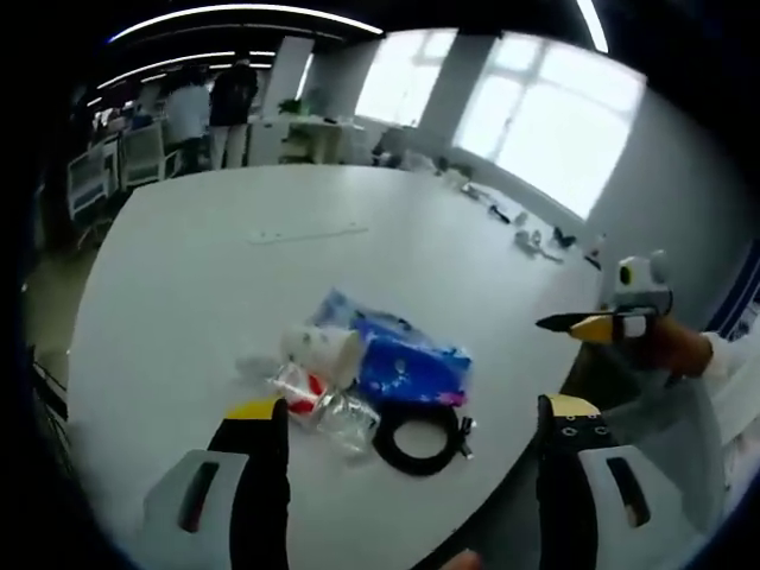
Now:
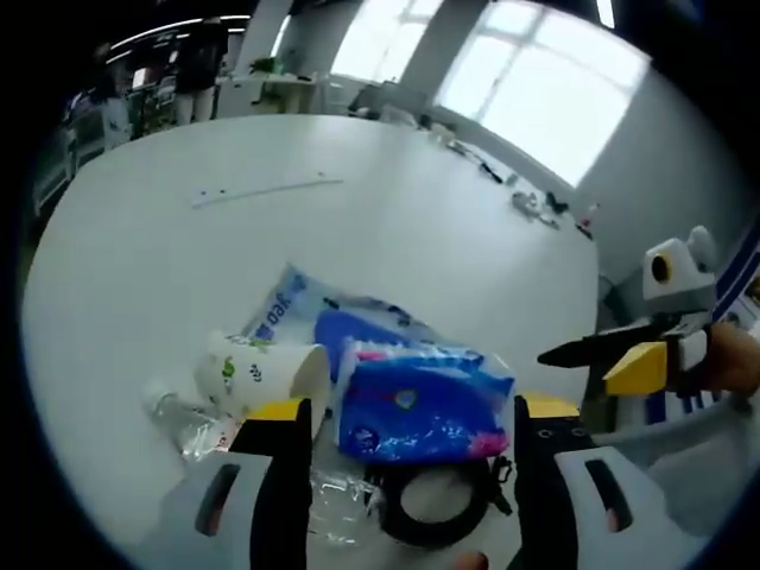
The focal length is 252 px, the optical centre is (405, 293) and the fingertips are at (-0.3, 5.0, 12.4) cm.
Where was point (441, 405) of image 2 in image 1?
[423, 372]
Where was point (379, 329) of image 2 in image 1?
[390, 331]
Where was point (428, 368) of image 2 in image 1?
[415, 348]
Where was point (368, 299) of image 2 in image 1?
[386, 314]
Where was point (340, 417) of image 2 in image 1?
[360, 372]
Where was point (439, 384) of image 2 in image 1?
[422, 358]
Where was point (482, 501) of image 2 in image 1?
[453, 447]
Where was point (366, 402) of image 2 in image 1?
[377, 365]
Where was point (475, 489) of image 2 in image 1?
[449, 437]
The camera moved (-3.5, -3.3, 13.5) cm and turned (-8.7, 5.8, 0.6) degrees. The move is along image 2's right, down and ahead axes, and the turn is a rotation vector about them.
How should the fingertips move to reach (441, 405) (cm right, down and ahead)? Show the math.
Match in image 1: (423, 372)
Lens distortion: small
Without the rotation = (423, 372) rotated by (8.7, -5.8, -0.6) degrees = (398, 331)
Shift in y = 331 − 405 = -74 px
Pixels from centre = 331 − 293 = 38 px
Depth = (focal length × move down − pixels from centre × move ahead) / shift = (252 × (-3.3) − 38 × 13.5) / (-74) = (-831.6 − 513) / (-74) = -1344.6 / (-74) = 18.2 cm
Right of the camera ≈ 2.8 cm
Down from the camera ≈ 8.7 cm
Offset = (right, down, depth) − fingertips = (2.8, 8.7, 18.2) − (-0.3, 5.0, 12.4) = (3.1, 3.7, 5.8) cm
Would closing now pinch that exact spot? no
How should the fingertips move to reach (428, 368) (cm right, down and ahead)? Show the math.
Match in image 1: (415, 348)
Lens distortion: small
Without the rotation = (415, 348) rotated by (8.7, -5.8, -0.6) degrees = (390, 309)
Shift in y = 309 − 368 = -59 px
Pixels from centre = 309 − 293 = 16 px
Depth = (focal length × move down − pixels from centre × move ahead) / shift = (252 × (-3.3) − 16 × 13.5) / (-59) = (-831.6 − 216) / (-59) = -1047.6 / (-59) = 17.8 cm
Right of the camera ≈ 1.7 cm
Down from the camera ≈ 5.5 cm
Offset = (right, down, depth) − fingertips = (1.7, 5.5, 17.8) − (-0.3, 5.0, 12.4) = (2.0, 0.5, 5.4) cm
Would closing now pinch that exact spot? no
